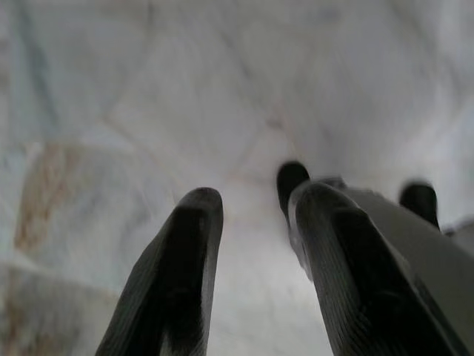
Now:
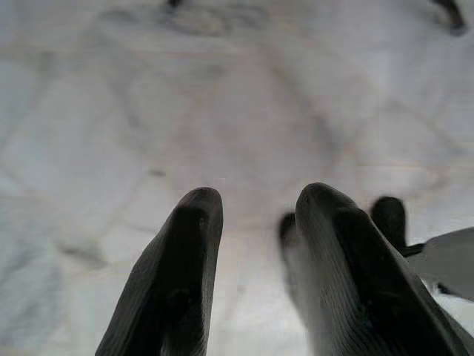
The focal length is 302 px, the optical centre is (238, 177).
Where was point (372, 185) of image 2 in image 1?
out of view
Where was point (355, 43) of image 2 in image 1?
out of view
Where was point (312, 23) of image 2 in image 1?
out of view
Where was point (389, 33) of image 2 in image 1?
out of view
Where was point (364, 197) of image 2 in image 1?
out of view
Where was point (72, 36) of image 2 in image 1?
out of view
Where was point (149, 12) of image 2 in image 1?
out of view
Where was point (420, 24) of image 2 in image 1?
out of view
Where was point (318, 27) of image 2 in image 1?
out of view
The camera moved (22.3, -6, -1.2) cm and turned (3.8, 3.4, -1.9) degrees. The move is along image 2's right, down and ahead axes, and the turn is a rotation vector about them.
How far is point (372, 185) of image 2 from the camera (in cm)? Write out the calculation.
In image 1: out of view, so can't triangulate
Estimated depth ~ 64.4 cm
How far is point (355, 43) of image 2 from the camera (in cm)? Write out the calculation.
In image 1: out of view, so can't triangulate
Estimated depth ~ 78.0 cm
